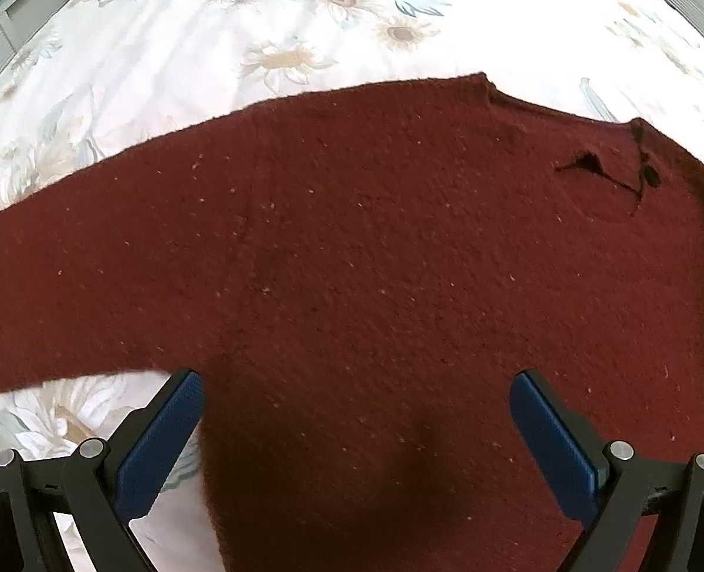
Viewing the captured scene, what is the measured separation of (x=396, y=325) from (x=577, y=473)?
0.119m

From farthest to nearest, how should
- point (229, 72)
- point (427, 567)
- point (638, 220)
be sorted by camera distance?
point (229, 72)
point (638, 220)
point (427, 567)

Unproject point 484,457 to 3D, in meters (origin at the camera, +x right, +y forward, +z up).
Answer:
(0.064, 0.153, -0.084)

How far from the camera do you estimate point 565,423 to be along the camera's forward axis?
7.9 cm

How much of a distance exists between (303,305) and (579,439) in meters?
0.138

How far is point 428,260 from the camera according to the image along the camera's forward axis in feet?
0.626

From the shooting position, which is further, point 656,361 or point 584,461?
point 656,361

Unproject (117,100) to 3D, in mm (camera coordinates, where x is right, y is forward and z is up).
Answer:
(-243, 278, 186)

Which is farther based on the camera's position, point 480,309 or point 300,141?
point 300,141

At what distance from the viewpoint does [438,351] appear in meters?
0.173

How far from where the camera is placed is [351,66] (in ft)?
0.968

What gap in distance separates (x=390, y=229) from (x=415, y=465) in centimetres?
12.3

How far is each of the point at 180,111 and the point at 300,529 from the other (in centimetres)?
32.7

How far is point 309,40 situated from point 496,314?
322mm

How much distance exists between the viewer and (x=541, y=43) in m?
0.328

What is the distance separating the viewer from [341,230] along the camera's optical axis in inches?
7.71

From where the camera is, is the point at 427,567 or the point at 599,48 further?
the point at 599,48

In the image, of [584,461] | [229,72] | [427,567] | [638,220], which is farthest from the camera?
[229,72]

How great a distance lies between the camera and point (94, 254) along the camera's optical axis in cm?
18.2

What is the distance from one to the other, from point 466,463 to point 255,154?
0.212 m

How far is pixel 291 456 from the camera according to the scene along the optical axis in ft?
0.503

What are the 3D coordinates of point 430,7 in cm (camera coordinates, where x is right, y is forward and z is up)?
(9.8, 34.3, 34.3)

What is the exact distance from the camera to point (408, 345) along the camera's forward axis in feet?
0.569
